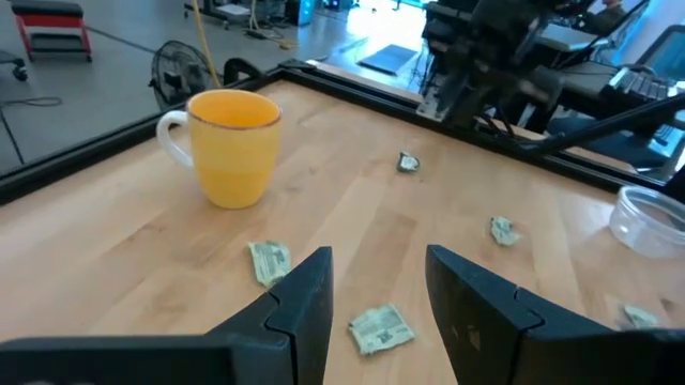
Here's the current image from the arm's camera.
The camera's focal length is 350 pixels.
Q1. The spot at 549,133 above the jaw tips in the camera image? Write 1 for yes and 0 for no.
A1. 1

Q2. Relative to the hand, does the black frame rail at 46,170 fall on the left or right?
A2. left

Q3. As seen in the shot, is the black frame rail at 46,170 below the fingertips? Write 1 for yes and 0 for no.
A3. 0

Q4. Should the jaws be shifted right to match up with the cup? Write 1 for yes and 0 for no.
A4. 0

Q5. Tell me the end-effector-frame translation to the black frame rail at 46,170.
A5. left: 30.5 cm / down: 3.6 cm / forward: 22.8 cm

